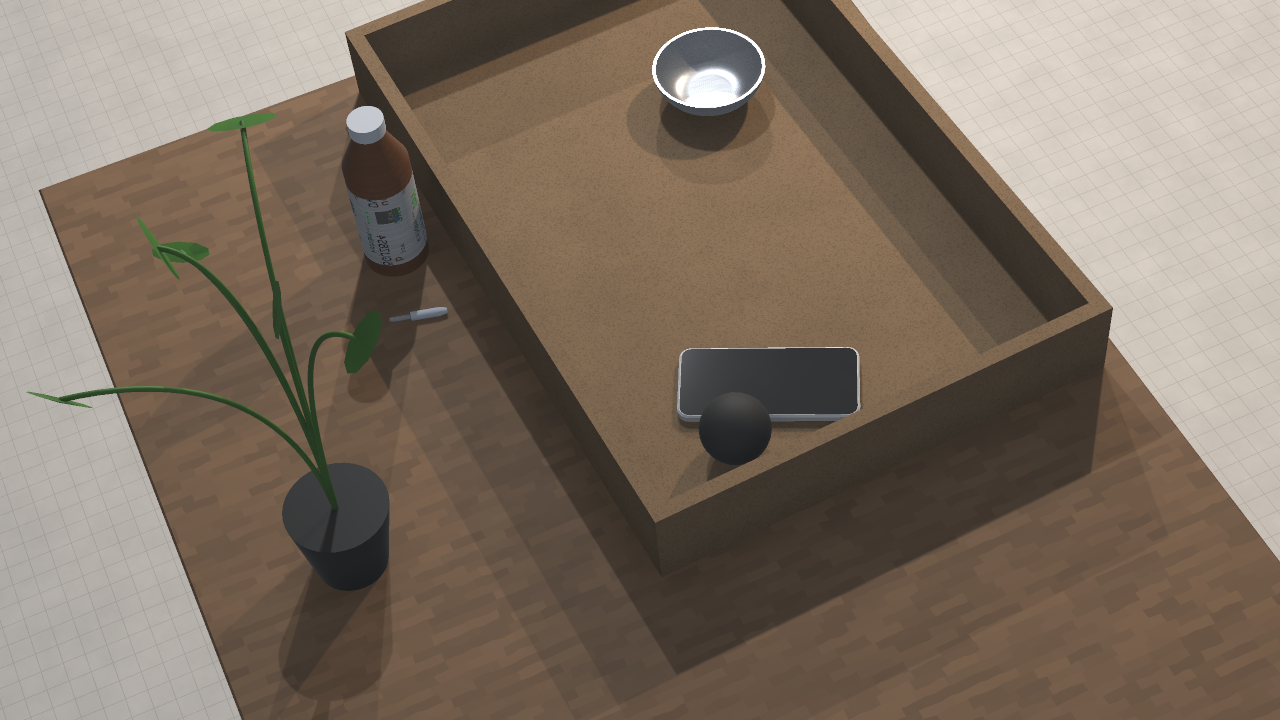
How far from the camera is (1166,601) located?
1.649m

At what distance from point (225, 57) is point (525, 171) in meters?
1.263

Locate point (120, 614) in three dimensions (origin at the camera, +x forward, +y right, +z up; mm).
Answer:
(2549, -594, -291)

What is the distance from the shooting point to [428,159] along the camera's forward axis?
1.875 meters

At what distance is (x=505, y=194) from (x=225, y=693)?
0.817 m

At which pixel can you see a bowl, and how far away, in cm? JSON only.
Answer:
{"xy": [708, 71], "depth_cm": 201.0}

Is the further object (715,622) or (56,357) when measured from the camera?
(56,357)

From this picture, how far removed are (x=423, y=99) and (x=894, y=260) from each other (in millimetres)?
463

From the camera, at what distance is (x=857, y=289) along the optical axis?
184.8cm

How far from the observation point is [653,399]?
5.885 ft

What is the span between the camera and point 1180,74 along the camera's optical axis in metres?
2.948

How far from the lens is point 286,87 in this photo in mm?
3054

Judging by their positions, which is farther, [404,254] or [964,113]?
[964,113]

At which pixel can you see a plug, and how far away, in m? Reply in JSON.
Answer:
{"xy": [421, 314], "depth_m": 1.860}

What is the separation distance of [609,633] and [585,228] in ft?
1.315

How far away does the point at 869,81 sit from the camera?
6.409ft

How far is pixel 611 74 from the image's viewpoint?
2022mm

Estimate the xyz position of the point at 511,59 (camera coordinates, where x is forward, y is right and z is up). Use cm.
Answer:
(204.3, -11.8, 27.5)

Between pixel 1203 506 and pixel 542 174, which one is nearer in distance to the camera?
pixel 1203 506
